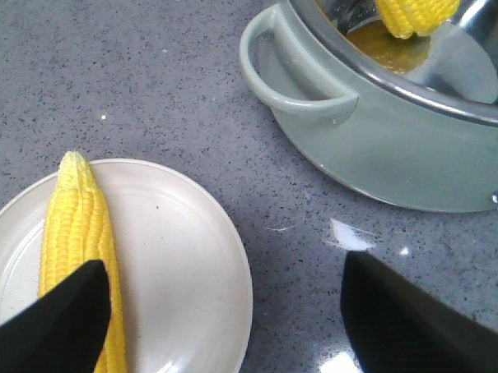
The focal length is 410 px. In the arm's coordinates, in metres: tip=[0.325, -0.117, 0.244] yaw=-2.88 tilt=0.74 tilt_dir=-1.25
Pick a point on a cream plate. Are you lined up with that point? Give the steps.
Cream plate: pixel (186, 278)
Spot straight below the gripper: (235, 309)
Error right in the picture ≈ -0.035 m
Error up in the picture ≈ 0.022 m
Picture right, in the arm's axes = (cos(yaw), sin(yaw)) = (cos(-2.88), sin(-2.88)) = (-0.966, -0.259)
Picture up, in the arm's axes = (-sin(yaw), cos(yaw)) = (0.259, -0.966)
Move = error right × picture right + error up × picture up = -0.035 × (-0.966, -0.259) + 0.022 × (0.259, -0.966) = (0.040, -0.012) m
Goal = tip + move = (0.325, -0.117) + (0.040, -0.012) = (0.365, -0.129) m
Distance to move = √(0.040² + (-0.012)²) = 0.042 m
Lined up (within 0.02 m)? 0.042 ≥ 0.02, so no
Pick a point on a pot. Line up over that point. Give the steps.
Pot: pixel (407, 137)
Spot straight below the gripper: (235, 309)
Error right in the picture ≈ 0.089 m
Error up in the picture ≈ 0.080 m
Picture right, in the arm's axes = (cos(yaw), sin(yaw)) = (cos(-2.88), sin(-2.88)) = (-0.966, -0.259)
Picture up, in the arm's axes = (-sin(yaw), cos(yaw)) = (0.259, -0.966)
Move = error right × picture right + error up × picture up = 0.089 × (-0.966, -0.259) + 0.080 × (0.259, -0.966) = (-0.065, -0.100) m
Goal = tip + move = (0.325, -0.117) + (-0.065, -0.100) = (0.260, -0.217) m
Distance to move = √((-0.065)² + (-0.100)²) = 0.119 m
Already lined up (within 0.02 m)? 0.119 ≥ 0.02, so no
